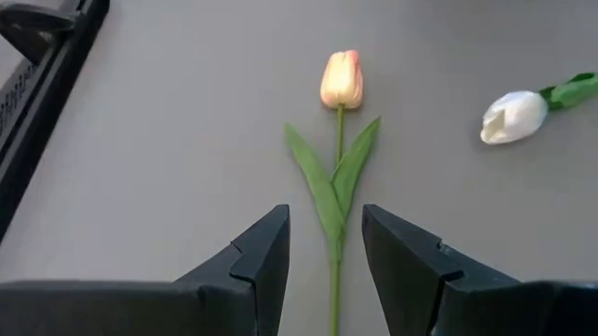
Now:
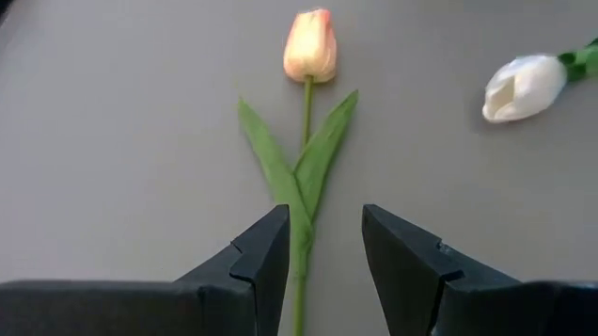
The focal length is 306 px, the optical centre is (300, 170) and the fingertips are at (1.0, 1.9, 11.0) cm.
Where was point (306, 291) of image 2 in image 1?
[342, 277]
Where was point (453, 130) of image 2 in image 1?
[457, 150]
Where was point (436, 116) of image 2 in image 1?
[443, 138]
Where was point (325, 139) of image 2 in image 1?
[355, 155]
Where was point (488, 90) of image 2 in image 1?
[485, 119]
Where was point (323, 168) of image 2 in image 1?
[354, 178]
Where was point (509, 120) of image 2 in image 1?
[501, 142]
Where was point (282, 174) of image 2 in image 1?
[322, 184]
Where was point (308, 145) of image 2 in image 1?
[342, 160]
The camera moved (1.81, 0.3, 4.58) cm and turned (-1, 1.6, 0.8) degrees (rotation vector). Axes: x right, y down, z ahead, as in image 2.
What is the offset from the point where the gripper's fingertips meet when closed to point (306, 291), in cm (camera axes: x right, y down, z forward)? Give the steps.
In image 1: (342, 277)
Lens distortion: small
Corrected for the turn = (342, 277) rotated by (1, -1.6, -0.8) degrees = (335, 270)
Shift in x = 335 − 306 = 29 px
Pixels from centre = 335 − 300 = 35 px
Depth = (focal length × move right − pixels from centre × move ahead) ÷ shift = (306 × 1.81 − 35 × 4.58) ÷ 29 = (553.86 − 160.3) ÷ 29 = 393.56 ÷ 29 = 13.6 cm
Right of the camera = (x − centre x) × depth ÷ focal length = (306 − 300) × 13.6 ÷ 306 = 0.3 cm
Down from the camera = (y − centre y) × depth ÷ focal length = (291 − 170) × 13.6 ÷ 306 = 5.4 cm
Offset = (right, down, depth) − fingertips = (0.3, 5.4, 13.6) − (1.0, 1.9, 11.0) = (-0.7, 3.5, 2.6) cm
Between the fingers? no
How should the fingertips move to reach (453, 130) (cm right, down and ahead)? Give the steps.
In image 1: (457, 150)
Lens distortion: small
Corrected for the turn = (457, 150) rotated by (1, -1.6, -0.8) degrees = (446, 143)
Shift in y = 143 − 130 = 13 px
Pixels from centre = 143 − 170 = -27 px
Depth = (focal length × move down − pixels from centre × move ahead) ÷ shift = (306 × 0.3 − (-27) × 4.58) ÷ 13 = (91.8 − (-123.66)) ÷ 13 = 215.46 ÷ 13 = 16.6 cm
Right of the camera = (x − centre x) × depth ÷ focal length = (453 − 300) × 16.6 ÷ 306 = 8.3 cm
Down from the camera = (y − centre y) × depth ÷ focal length = (130 − 170) × 16.6 ÷ 306 = -2.2 cm
Offset = (right, down, depth) − fingertips = (8.3, -2.2, 16.6) − (1.0, 1.9, 11.0) = (7.3, -4.1, 5.6) cm
Between the fingers? no
